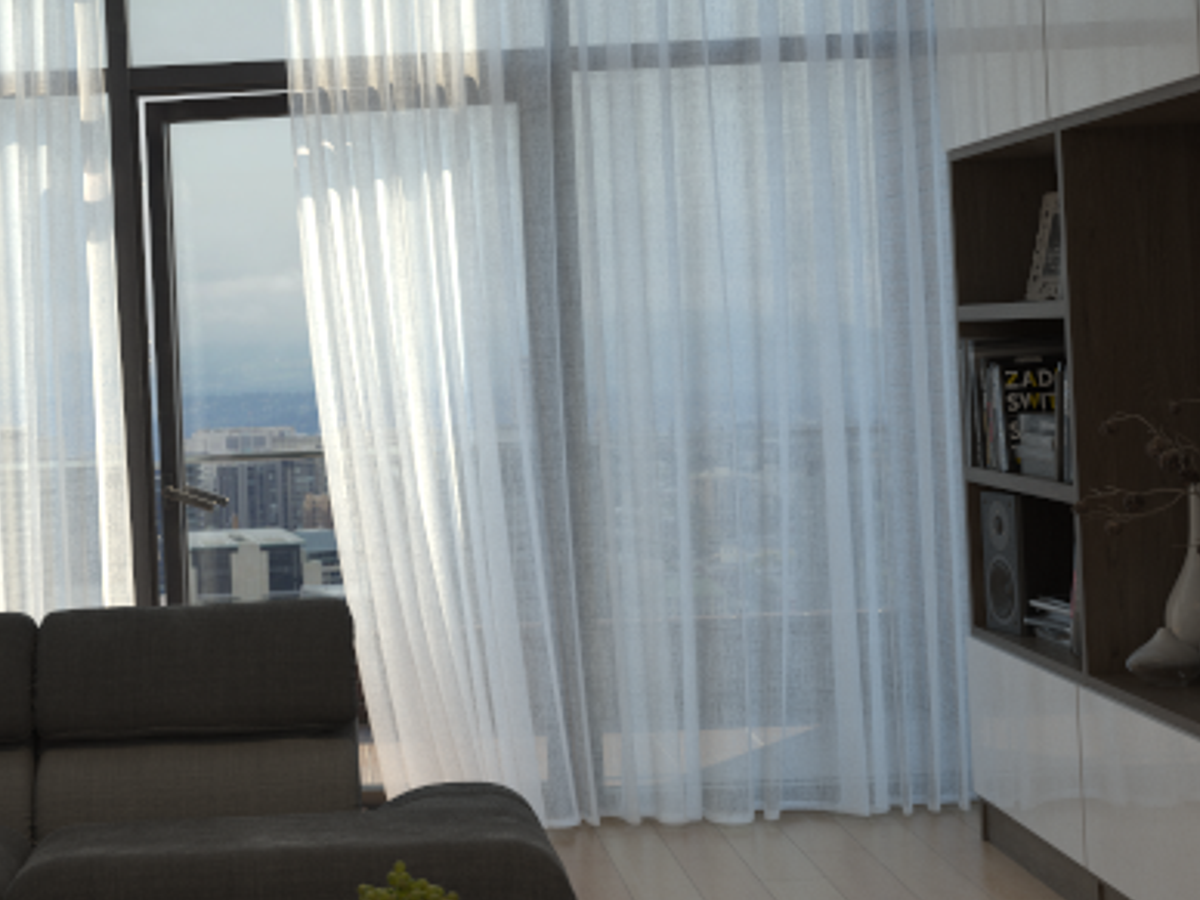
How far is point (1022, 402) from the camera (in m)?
6.548
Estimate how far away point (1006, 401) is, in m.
6.601
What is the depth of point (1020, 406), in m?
6.361
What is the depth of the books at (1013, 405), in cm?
646.7
